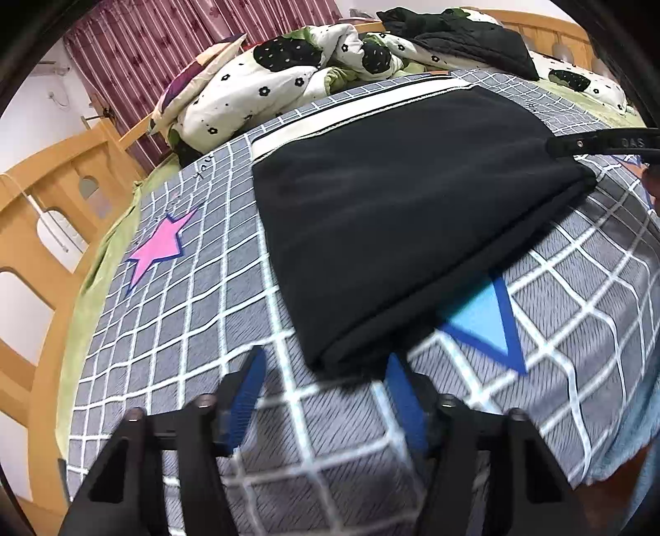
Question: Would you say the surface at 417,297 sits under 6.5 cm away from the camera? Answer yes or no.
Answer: no

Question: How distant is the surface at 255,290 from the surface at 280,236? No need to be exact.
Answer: approx. 4 cm

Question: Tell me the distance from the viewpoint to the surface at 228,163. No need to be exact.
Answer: approx. 43 cm

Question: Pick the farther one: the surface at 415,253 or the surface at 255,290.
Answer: the surface at 255,290

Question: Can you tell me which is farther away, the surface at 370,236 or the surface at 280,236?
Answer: the surface at 280,236

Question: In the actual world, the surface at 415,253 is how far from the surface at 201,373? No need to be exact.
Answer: approx. 15 cm

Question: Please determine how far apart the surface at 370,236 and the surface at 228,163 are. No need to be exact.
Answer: approx. 43 cm

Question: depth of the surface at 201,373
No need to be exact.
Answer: approx. 15 cm

